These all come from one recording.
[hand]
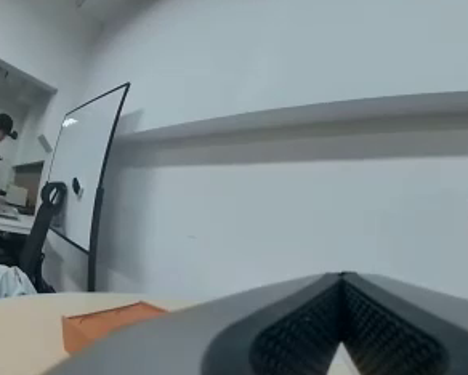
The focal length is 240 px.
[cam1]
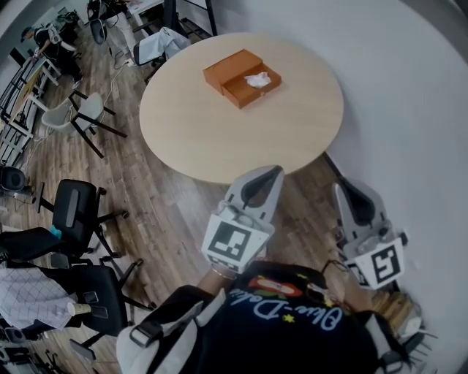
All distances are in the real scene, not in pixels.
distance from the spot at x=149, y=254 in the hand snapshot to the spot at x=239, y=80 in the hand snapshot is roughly 102 cm
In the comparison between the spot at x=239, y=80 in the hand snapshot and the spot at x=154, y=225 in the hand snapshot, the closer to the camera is the spot at x=239, y=80 in the hand snapshot.
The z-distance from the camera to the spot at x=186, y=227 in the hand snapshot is 125 cm.
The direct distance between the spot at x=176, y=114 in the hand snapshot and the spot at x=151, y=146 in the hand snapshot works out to 46 cm.
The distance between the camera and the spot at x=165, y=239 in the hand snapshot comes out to 134 cm.
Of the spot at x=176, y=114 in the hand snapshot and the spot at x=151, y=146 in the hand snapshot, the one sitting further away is the spot at x=151, y=146 in the hand snapshot.
